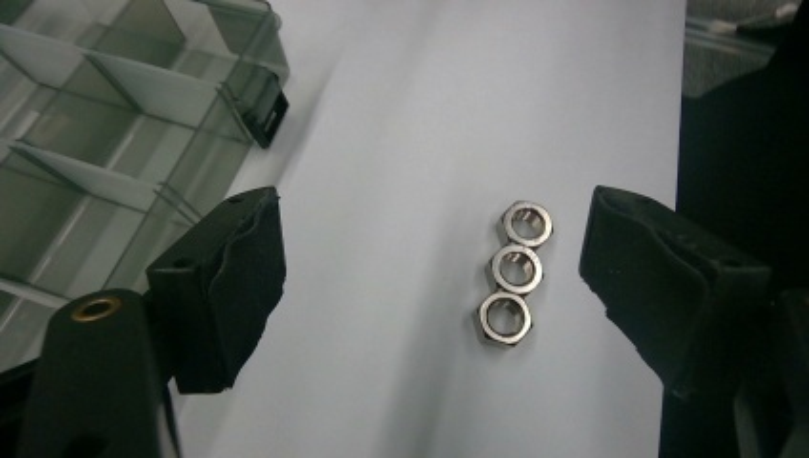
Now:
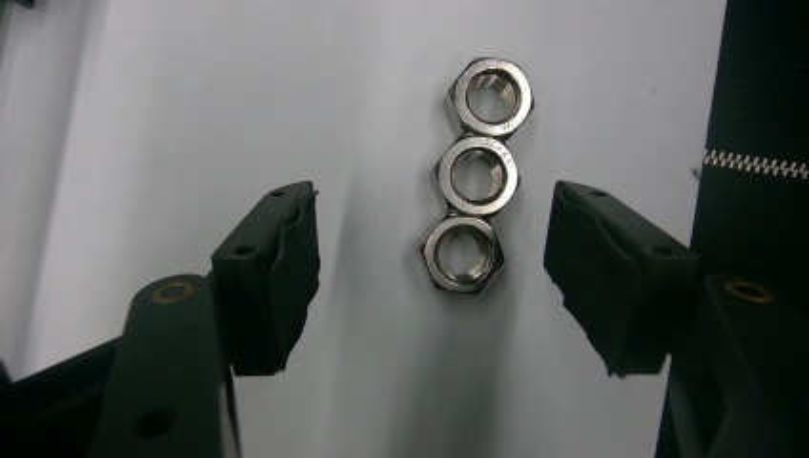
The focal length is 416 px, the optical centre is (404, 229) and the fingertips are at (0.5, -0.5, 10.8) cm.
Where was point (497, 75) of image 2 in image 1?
[530, 212]
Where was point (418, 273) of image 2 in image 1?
[472, 332]
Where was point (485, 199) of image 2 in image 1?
[521, 283]
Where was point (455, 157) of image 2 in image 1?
[502, 256]
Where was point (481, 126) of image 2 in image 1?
[520, 239]
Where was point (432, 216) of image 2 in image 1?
[484, 293]
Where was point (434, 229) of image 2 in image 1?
[487, 298]
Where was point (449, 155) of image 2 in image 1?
[498, 254]
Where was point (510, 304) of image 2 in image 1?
[537, 360]
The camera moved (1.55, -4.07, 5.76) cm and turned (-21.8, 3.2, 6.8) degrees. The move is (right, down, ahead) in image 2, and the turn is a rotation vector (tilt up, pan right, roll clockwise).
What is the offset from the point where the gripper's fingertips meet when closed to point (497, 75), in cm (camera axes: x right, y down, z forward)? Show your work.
Match in image 1: (530, 212)
Lens distortion: small
Without the rotation = (530, 212) rotated by (21.8, -3.2, -6.8) degrees = (503, 29)
Shift in y = 29 - 75 = -46 px
Pixels from centre = 29 - 229 = -200 px
Depth = (focal length * move down - pixels from centre * move ahead) / shift = (416 * (-4.07) - (-200) * 5.76) / (-46) = (-1693.12 - (-1152)) / (-46) = -541.12 / (-46) = 11.8 cm
Right of the camera = (x - centre x) * depth / focal length = (497 - 404) * 11.8 / 416 = 2.6 cm
Down from the camera = (y - centre y) * depth / focal length = (75 - 229) * 11.8 / 416 = -4.4 cm
From the fingertips = (right, down, depth) - fingertips = (2.6, -4.4, 11.8) - (0.5, -0.5, 10.8) = (2.1, -3.9, 1.0) cm
Between the fingers? no
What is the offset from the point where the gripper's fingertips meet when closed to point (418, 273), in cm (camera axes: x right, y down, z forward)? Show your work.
Match in image 1: (472, 332)
Lens distortion: small
Without the rotation = (472, 332) rotated by (21.8, -3.2, -6.8) degrees = (449, 164)
Shift in y = 164 - 273 = -109 px
Pixels from centre = 164 - 229 = -65 px
Depth = (focal length * move down - pixels from centre * move ahead) / shift = (416 * (-4.07) - (-65) * 5.76) / (-109) = (-1693.12 - (-374.4)) / (-109) = -1318.72 / (-109) = 12.1 cm
Right of the camera = (x - centre x) * depth / focal length = (418 - 404) * 12.1 / 416 = 0.4 cm
Down from the camera = (y - centre y) * depth / focal length = (273 - 229) * 12.1 / 416 = 1.3 cm
From the fingertips = (right, down, depth) - fingertips = (0.4, 1.3, 12.1) - (0.5, -0.5, 10.8) = (-0.1, 1.8, 1.3) cm
Between the fingers? no
